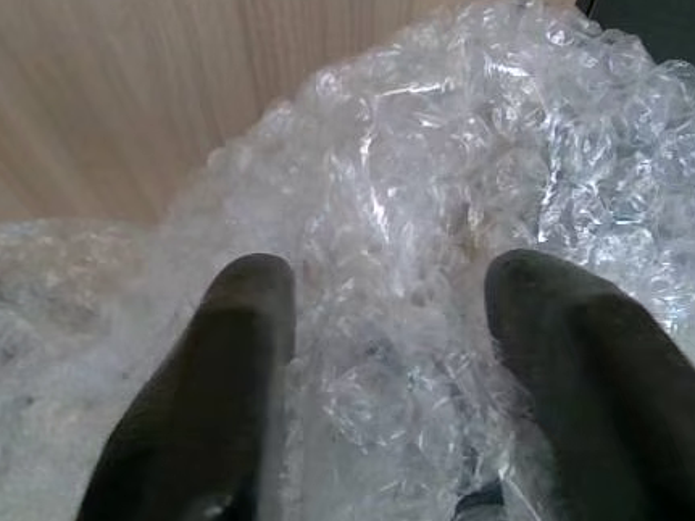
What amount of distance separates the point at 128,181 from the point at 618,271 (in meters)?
0.36

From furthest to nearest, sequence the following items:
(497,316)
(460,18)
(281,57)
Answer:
(281,57) → (460,18) → (497,316)

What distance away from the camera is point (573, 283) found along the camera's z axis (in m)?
0.09

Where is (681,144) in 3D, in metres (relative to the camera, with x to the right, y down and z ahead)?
(0.062, -0.022, 0.126)

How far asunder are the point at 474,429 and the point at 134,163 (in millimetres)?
349

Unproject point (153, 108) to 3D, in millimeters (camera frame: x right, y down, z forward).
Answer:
(-101, -79, 333)

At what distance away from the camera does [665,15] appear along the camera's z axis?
38.7 centimetres

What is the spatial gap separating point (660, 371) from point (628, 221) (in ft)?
0.21

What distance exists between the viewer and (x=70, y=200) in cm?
48.8

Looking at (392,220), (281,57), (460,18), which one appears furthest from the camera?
(281,57)

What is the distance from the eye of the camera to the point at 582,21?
0.470 ft

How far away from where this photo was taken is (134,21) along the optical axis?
273mm

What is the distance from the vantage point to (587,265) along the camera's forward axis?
4.81 inches

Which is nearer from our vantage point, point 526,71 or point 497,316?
point 497,316

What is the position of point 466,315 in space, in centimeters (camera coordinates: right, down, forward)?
(1.9, 0.9, 10.7)

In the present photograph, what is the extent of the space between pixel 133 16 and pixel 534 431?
25.0 cm

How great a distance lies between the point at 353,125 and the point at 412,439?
57mm

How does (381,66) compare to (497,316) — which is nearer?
(497,316)

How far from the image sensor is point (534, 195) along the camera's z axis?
123mm

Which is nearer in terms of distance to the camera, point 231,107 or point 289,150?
point 289,150

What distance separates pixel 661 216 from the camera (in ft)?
0.41

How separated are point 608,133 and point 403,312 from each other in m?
0.05

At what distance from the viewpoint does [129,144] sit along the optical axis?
1.234ft
